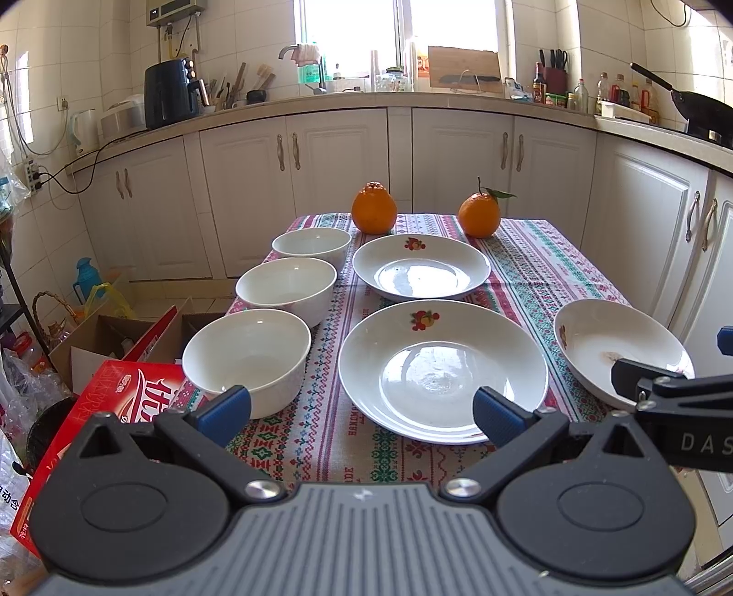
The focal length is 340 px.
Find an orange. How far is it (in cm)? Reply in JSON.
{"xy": [372, 210], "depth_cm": 55.4}
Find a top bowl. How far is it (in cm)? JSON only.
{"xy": [309, 239], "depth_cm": 48.1}
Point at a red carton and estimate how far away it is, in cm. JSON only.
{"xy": [131, 389], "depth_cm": 45.9}
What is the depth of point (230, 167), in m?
1.167
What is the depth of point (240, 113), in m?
1.026
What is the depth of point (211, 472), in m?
0.063
